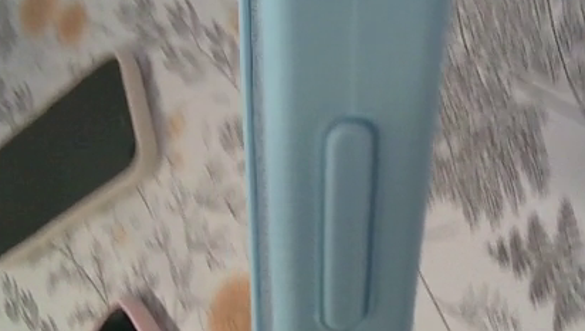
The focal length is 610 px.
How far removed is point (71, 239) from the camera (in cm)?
36.0

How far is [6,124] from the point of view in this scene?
0.417m

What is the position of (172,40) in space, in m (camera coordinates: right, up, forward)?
(-0.061, 0.065, 0.331)

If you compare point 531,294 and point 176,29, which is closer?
point 531,294

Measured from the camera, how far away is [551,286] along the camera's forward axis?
197 mm

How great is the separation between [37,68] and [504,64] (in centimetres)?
30.1

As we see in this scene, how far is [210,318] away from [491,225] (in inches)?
5.59

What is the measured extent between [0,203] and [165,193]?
0.131 meters

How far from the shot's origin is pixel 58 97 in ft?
1.195

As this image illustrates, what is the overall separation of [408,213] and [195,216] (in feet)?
0.853

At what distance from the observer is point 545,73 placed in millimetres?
210

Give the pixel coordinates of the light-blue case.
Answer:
(348, 147)

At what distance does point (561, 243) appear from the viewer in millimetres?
197

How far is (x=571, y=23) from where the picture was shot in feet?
0.679

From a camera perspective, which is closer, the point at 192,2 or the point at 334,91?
the point at 334,91

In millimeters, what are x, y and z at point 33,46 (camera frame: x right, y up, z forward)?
(-163, 75, 411)

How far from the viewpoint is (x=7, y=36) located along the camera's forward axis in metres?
0.431
